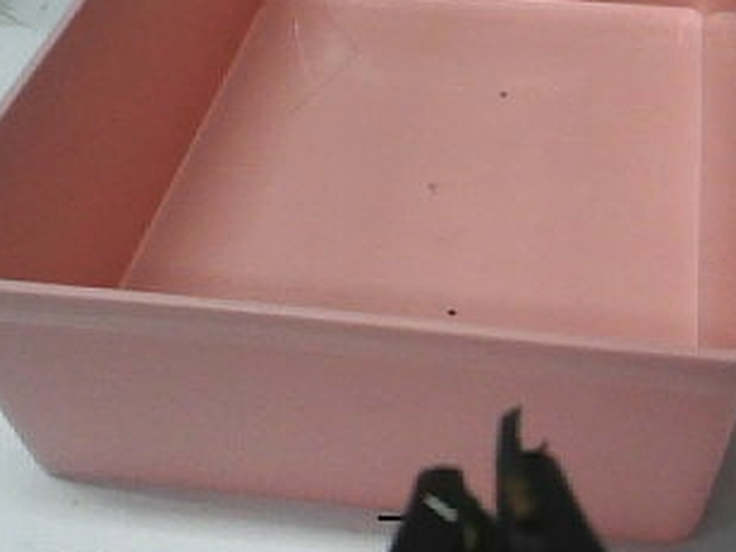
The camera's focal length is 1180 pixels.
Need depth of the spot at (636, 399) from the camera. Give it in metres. 0.310 metres
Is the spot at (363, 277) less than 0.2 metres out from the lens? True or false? False
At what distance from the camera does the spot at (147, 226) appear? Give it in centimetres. 48.4 centimetres
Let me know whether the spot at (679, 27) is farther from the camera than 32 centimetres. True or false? True
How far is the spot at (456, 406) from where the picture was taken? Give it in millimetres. 330 millimetres
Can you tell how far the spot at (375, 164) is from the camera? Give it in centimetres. 50.2 centimetres
